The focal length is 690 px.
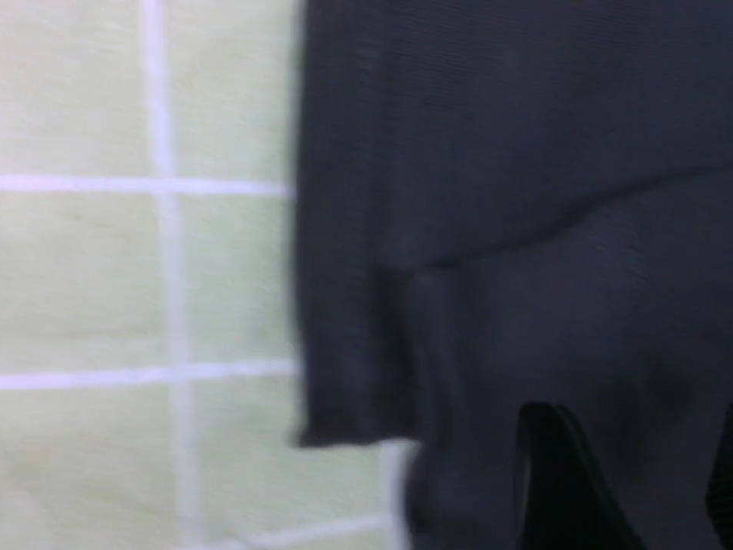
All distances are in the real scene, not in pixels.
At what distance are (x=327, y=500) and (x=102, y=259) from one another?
0.077 metres

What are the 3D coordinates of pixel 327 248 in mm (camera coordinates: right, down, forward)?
(-9, -6, 152)

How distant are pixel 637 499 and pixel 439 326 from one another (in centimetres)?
8.1

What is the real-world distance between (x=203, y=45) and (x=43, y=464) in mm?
92

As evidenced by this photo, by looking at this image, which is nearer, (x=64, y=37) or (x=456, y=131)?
(x=64, y=37)

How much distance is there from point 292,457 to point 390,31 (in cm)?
9.8

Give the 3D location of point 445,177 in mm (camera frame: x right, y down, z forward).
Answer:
(18, -22, 157)

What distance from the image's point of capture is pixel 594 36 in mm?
159

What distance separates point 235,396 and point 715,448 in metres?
0.096

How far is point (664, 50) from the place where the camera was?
6.51 inches

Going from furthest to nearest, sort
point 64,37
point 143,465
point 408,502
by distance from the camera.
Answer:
point 408,502, point 143,465, point 64,37

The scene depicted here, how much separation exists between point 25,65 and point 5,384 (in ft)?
0.203

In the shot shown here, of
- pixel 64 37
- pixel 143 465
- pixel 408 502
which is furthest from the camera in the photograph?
pixel 408 502

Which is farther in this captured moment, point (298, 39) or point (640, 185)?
point (640, 185)

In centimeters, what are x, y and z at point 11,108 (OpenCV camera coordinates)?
(-6.5, -3.1, 12.9)

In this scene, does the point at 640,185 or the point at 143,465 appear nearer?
the point at 143,465

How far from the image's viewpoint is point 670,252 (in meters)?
0.177

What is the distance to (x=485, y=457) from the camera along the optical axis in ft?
0.572

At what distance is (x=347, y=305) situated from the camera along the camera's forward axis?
6.16 inches

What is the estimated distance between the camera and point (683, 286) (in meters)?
0.180

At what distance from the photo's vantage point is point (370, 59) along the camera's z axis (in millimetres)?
146

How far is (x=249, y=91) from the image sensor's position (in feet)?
0.463

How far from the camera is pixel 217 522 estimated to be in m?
0.159
